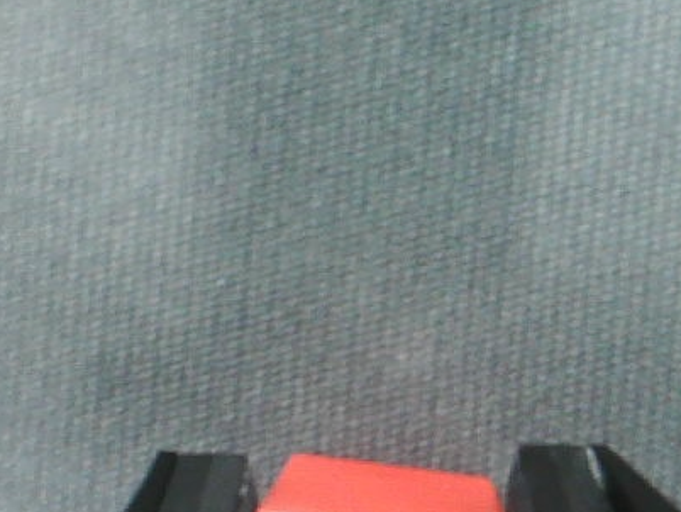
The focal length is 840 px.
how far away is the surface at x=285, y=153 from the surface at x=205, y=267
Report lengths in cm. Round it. 2
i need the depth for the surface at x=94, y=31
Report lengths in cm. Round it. 15
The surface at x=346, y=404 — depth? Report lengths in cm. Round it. 14
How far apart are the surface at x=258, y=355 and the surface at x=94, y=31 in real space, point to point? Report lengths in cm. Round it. 6
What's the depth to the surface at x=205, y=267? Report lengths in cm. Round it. 14
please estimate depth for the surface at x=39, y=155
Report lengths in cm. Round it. 15
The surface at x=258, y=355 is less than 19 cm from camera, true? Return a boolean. True
